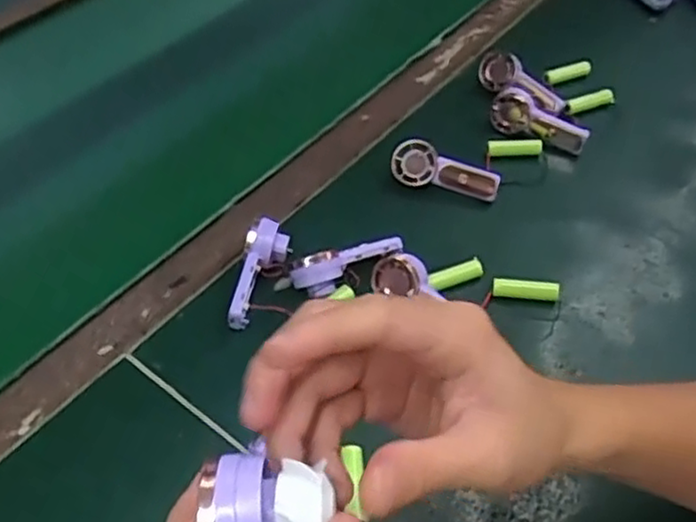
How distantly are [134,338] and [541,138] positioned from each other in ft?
1.330

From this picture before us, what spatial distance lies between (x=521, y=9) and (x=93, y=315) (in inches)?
22.96

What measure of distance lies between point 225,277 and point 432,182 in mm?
199

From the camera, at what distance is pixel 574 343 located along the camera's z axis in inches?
21.13

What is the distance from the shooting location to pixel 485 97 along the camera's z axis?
70.8 cm

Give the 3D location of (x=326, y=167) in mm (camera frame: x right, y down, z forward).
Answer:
(-20, -86, 649)

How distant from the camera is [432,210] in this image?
612mm

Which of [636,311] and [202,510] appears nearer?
[202,510]

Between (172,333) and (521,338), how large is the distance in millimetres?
261

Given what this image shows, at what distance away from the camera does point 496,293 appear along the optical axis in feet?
1.823

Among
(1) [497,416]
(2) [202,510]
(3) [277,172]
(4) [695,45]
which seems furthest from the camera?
(4) [695,45]

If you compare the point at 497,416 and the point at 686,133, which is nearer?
the point at 497,416

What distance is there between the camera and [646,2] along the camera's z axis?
0.804 metres

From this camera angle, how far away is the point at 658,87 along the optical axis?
0.705 metres

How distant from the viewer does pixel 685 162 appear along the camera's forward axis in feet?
2.135

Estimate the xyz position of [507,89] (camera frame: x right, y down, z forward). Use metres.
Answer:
(0.151, -0.163, 0.672)

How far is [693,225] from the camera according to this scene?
2.030ft

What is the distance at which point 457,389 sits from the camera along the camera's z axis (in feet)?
0.869

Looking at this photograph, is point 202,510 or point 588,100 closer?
point 202,510

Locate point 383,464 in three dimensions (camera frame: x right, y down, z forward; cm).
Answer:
(1.2, 6.7, 23.4)

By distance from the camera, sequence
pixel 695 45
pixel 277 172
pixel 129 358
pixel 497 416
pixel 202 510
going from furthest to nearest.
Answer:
pixel 695 45, pixel 277 172, pixel 129 358, pixel 497 416, pixel 202 510

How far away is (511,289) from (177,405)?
26.6cm

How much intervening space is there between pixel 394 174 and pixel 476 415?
0.382 meters
